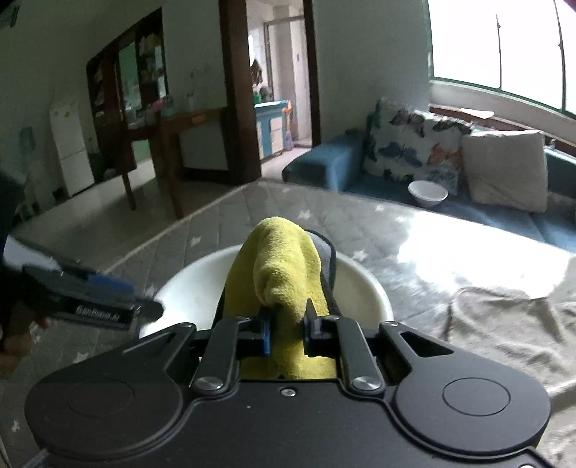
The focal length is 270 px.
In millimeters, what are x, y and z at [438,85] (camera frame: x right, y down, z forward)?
(1186, -1231, 1659)

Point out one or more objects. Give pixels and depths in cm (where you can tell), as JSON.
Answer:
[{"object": "bowl", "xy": [187, 292]}, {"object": "grey towel", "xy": [504, 324], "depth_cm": 22.0}]

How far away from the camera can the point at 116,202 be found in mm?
2460

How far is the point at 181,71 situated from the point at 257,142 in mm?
1136

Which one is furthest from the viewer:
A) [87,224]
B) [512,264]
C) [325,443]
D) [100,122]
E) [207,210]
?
[100,122]

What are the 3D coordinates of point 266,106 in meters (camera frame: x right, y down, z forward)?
(-0.293, -1.503, 2.776)

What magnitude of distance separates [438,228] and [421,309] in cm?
20.2

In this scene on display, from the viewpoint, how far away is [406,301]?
27.5 cm

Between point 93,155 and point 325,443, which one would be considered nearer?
point 325,443

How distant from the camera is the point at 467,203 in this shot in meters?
1.17

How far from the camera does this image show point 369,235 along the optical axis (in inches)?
15.61

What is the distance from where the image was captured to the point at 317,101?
168.7 centimetres

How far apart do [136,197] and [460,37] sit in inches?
137.97

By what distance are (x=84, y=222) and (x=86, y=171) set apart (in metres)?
1.18

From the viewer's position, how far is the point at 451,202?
1189 millimetres

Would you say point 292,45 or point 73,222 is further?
point 292,45

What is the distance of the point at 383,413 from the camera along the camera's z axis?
0.04 meters

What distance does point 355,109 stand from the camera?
158.3 cm
